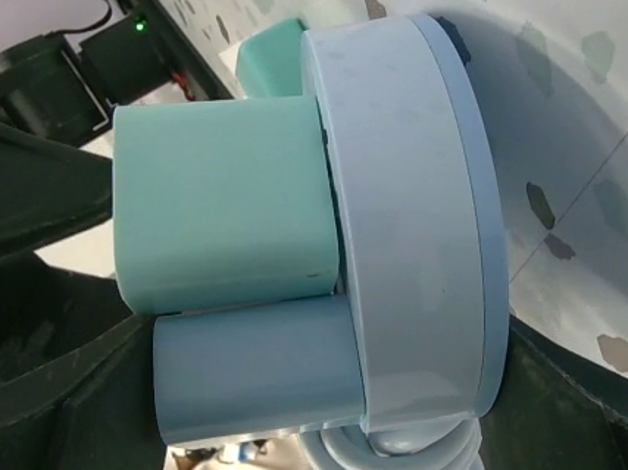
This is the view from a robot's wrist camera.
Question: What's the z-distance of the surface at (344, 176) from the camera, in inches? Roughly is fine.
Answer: 4 inches

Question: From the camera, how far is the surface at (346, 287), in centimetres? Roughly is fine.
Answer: 12 centimetres

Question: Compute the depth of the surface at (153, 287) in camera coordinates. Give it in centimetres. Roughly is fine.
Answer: 11 centimetres

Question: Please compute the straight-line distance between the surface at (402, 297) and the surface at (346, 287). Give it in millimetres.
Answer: 16 millimetres

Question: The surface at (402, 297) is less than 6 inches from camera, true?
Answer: Yes

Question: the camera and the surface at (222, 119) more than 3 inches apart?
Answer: Yes

